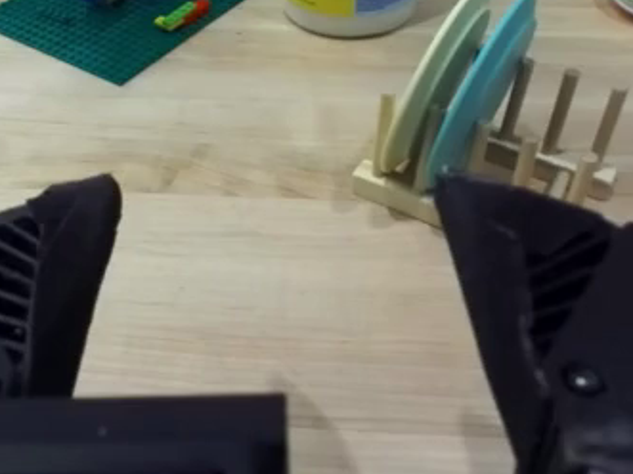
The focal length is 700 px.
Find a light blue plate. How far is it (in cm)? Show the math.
Position in the image: (488, 79)
Edges: (429, 182), (535, 0)
Size in the image = sqrt((535 - 429)^2 + (182 - 0)^2) = 211 px
Actual size ≈ 10.3 cm
Depth = focal length * actual size / size in the image = 700 * 10.3 / 211 = 34.2 cm
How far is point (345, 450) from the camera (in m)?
0.289
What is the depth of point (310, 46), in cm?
52.3
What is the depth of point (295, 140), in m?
0.441
